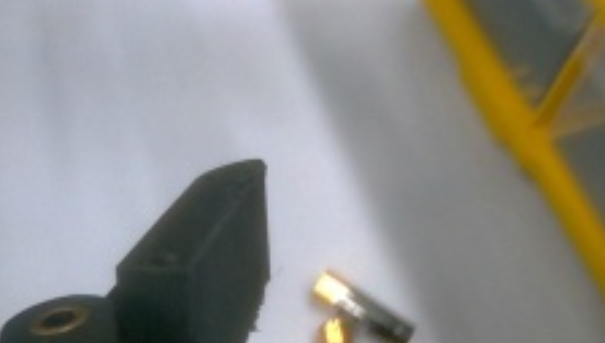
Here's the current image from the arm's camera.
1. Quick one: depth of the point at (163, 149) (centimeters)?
31.4
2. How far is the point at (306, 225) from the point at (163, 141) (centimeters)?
8.7
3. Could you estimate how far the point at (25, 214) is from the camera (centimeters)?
29.0
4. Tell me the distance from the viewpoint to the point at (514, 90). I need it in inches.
12.6
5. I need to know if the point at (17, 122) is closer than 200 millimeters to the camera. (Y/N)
N.
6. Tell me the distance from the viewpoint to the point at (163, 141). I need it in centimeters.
31.6
